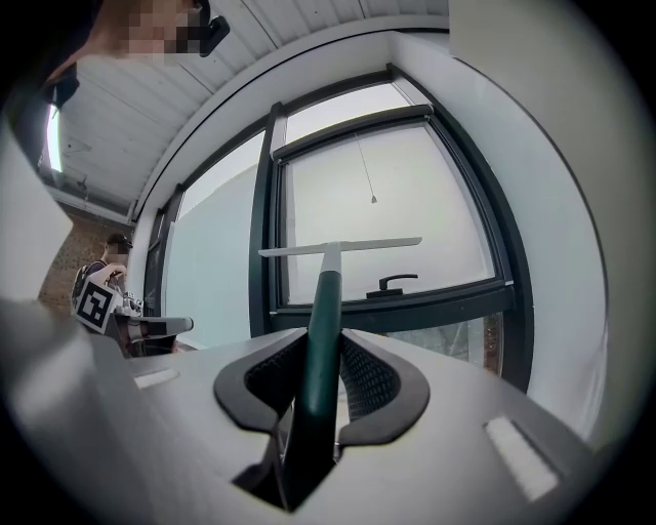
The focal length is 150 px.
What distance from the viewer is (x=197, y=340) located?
83.6cm

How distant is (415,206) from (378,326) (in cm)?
44.5

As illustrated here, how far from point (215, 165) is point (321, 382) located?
1.939 metres

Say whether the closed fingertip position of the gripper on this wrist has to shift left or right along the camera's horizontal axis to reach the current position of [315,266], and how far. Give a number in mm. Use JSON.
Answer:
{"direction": "left", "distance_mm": 49}

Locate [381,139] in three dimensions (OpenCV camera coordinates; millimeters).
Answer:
(255, -571, 629)

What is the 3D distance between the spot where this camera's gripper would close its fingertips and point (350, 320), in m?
0.396

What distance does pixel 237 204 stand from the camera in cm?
88.1

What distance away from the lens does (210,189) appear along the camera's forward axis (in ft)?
3.783

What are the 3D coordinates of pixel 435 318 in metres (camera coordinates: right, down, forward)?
(0.307, 0.176, 0.385)

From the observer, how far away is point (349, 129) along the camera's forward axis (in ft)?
1.931

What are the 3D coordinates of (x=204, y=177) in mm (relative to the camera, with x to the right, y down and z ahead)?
(-1337, -857, 1299)

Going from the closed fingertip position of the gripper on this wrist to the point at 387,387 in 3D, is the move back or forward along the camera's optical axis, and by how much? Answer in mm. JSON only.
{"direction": "back", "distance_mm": 52}

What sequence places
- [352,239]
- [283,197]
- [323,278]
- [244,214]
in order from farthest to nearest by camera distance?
[244,214] → [283,197] → [352,239] → [323,278]

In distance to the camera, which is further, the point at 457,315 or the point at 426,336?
the point at 426,336

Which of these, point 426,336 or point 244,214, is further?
point 244,214

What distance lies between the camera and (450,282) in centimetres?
43.9

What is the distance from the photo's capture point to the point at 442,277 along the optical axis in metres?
0.452

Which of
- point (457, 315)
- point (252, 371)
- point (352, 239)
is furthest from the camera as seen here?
point (352, 239)

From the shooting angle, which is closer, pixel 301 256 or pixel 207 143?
pixel 301 256

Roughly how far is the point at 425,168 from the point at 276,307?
0.815 m

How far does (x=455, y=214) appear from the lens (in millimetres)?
469

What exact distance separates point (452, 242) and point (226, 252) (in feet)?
3.645

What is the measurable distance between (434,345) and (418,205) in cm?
49.1

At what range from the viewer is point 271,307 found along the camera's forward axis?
55.2cm

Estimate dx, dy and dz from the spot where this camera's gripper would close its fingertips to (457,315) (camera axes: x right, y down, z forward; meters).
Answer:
(0.380, 0.114, 0.255)

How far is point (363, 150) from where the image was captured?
65.2 cm

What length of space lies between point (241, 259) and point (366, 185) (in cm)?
71.8
